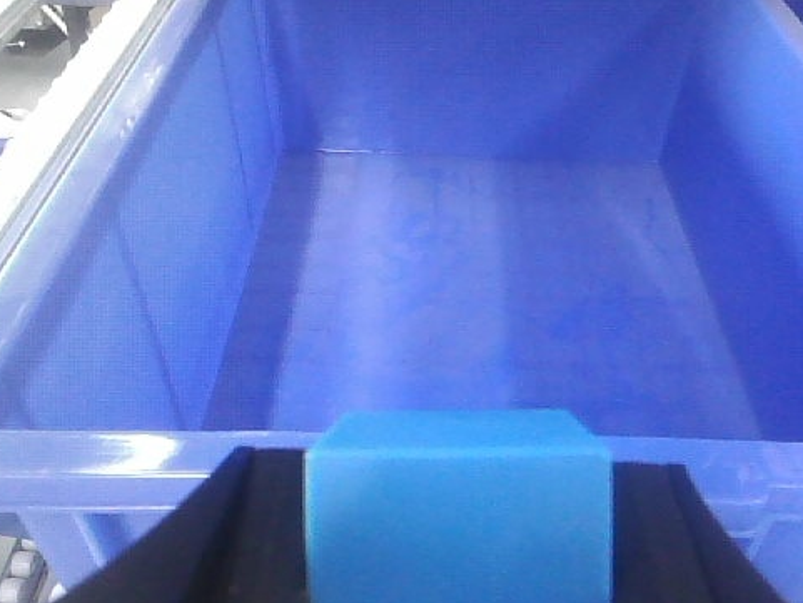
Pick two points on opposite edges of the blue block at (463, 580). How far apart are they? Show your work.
Actual span ~ 3.4 cm
Edge pixels: (309, 580), (610, 580)
Apparent span = 610 - 309 = 301 px
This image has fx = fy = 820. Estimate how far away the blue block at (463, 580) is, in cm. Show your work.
Distance from the camera = focal length * actual span / apparent span = 820 * 3.4 / 301 = 9.3 cm
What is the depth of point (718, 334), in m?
0.527
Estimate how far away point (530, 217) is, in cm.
61.7
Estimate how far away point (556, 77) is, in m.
0.628
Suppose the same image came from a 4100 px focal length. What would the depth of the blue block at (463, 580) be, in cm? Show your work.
Distance from the camera = focal length * actual span / apparent span = 4100 * 3.4 / 301 = 46.3 cm
